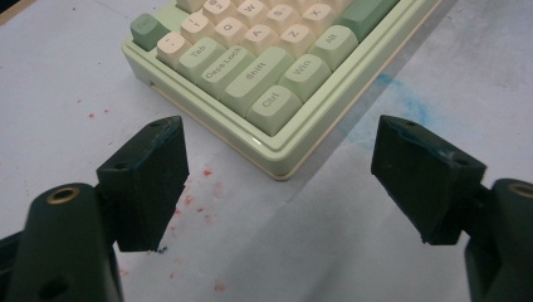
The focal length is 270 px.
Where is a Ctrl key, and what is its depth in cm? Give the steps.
Position in the image: (278, 103)
Edge pixels: (258, 126), (290, 92)
Apparent size = √((290 - 258)² + (126 - 92)²) = 47 px
Actual size ≈ 2.1 cm
Distance from the camera = focal length · actual size / apparent size = 270 · 2.1 / 47 = 12.1 cm
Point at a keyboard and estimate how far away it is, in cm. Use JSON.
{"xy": [265, 66], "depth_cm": 13.7}
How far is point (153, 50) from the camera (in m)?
0.166
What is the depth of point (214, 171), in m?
0.149
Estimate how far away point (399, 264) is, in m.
0.109
